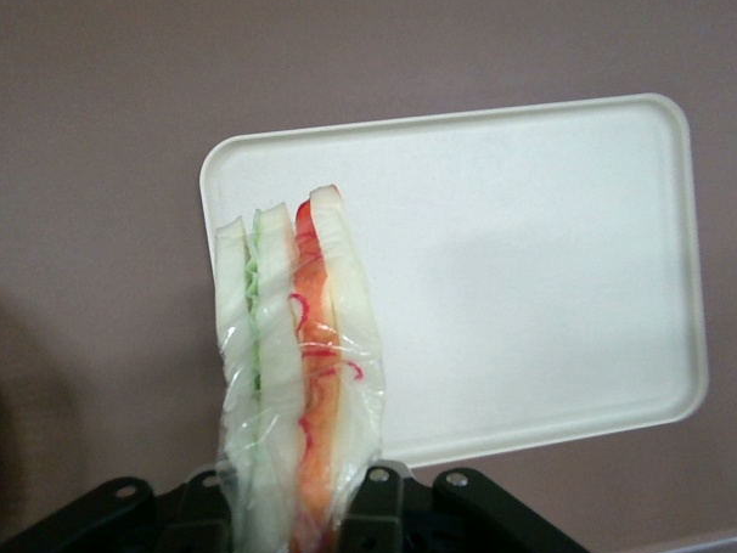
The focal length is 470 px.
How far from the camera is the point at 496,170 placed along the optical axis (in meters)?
0.375

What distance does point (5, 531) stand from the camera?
350 millimetres

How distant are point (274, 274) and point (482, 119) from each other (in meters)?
0.283

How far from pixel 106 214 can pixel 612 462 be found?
1.488 feet

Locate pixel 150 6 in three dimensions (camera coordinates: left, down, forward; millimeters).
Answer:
(160, -198, 348)

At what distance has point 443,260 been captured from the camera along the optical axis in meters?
0.374

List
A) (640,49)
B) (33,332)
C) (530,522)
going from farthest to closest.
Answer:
(640,49), (33,332), (530,522)

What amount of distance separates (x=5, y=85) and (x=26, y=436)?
0.843 feet

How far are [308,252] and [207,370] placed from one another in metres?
0.248

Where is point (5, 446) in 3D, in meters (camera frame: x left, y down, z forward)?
(0.270, 0.127, 0.349)

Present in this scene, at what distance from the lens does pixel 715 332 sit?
0.399m

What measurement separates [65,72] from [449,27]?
288 mm

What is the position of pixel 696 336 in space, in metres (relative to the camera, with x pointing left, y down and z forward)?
(-0.279, 0.051, 0.397)

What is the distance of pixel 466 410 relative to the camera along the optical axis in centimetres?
38.0

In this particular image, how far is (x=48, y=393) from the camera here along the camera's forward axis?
13.84 inches

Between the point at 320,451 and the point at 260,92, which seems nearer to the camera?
the point at 320,451

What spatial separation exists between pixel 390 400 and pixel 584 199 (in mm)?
226

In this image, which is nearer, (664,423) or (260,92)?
(260,92)

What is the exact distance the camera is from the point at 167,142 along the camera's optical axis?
0.353 metres

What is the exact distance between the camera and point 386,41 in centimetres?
36.5

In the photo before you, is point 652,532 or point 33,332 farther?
point 652,532

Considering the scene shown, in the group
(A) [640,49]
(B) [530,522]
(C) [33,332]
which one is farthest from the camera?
(A) [640,49]

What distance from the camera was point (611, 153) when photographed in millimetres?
384
